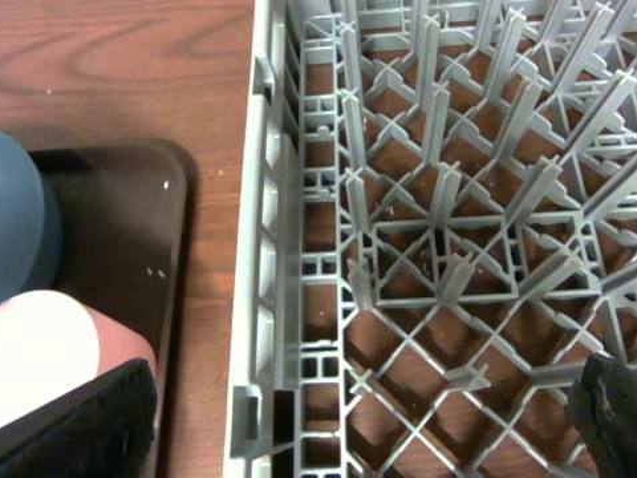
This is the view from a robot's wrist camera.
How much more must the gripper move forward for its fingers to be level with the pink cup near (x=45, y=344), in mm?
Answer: 101 millimeters
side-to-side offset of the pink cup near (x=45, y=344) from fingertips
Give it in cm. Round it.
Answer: left: 16 centimeters
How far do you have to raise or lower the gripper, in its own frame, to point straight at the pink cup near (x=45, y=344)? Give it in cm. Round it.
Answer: down: 7 centimeters
